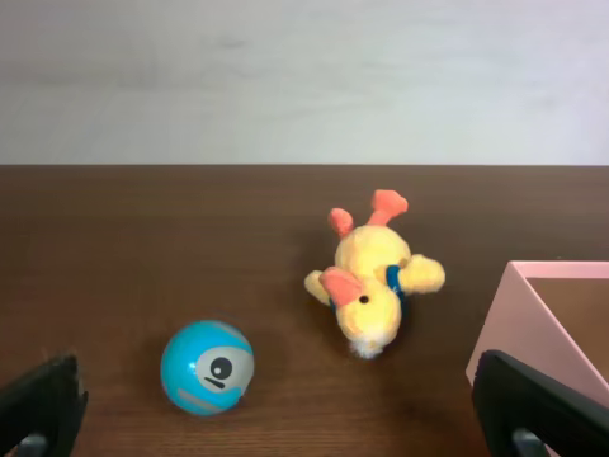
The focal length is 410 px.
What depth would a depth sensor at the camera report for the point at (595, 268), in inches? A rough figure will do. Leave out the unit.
10
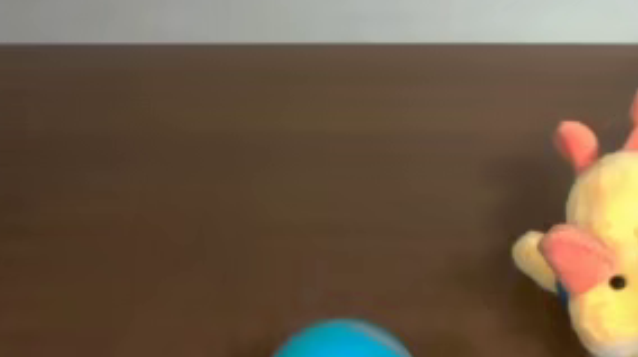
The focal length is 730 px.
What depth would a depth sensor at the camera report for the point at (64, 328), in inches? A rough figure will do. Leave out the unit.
14
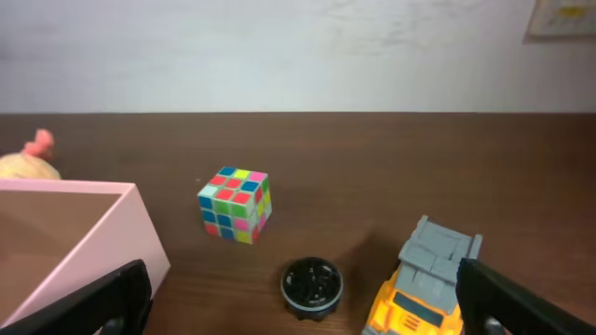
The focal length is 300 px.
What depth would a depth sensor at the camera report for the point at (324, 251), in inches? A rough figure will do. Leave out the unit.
12
